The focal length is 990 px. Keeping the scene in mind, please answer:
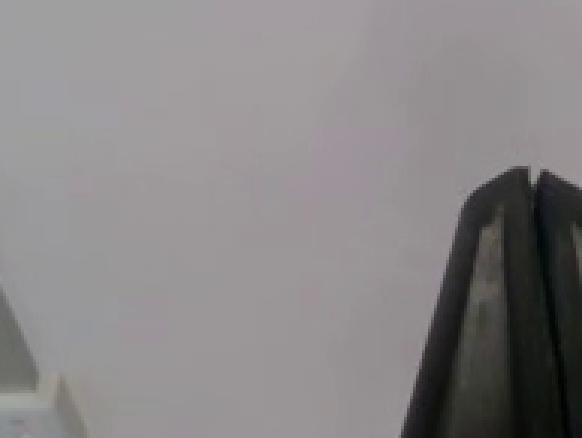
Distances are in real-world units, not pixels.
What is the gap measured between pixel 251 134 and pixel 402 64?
103 mm

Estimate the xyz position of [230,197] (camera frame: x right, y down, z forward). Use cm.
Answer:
(-3.6, -1.3, 65.8)

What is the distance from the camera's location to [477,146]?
2.030 ft

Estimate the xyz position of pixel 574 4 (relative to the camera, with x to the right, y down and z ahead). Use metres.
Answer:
(0.160, -0.121, 0.549)

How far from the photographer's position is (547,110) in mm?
596

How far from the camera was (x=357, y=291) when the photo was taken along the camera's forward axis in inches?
27.97

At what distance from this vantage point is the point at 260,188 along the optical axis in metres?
0.651

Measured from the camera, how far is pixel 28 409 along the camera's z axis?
2.551ft

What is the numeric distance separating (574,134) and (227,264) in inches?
9.86

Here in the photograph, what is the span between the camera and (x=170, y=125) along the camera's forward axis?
620 mm

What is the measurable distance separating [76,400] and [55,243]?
16.7cm

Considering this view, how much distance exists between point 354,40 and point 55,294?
0.291m

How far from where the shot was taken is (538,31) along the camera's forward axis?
563 mm

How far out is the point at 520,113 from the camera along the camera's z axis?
60.0cm

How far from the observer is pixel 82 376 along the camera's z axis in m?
0.785

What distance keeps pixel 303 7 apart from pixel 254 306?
0.245 metres

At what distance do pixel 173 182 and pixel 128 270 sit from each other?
8.6 cm

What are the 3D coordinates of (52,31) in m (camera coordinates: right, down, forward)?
(-0.128, -0.103, 0.583)
